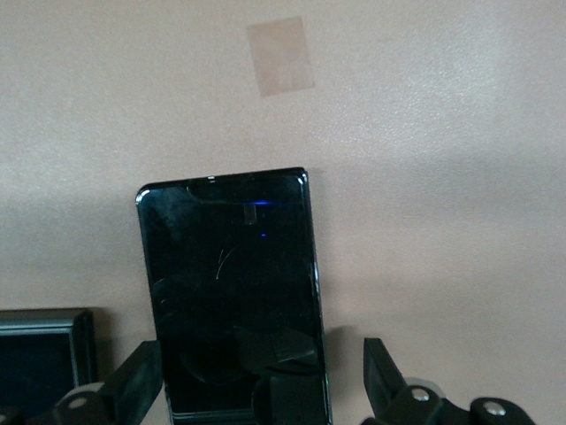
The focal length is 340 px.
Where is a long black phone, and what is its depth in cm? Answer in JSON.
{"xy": [231, 292], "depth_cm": 14.1}
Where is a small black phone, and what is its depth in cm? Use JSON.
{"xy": [39, 359], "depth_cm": 14.0}
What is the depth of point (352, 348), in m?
0.161
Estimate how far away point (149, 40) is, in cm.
13.8
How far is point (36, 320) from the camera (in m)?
0.141
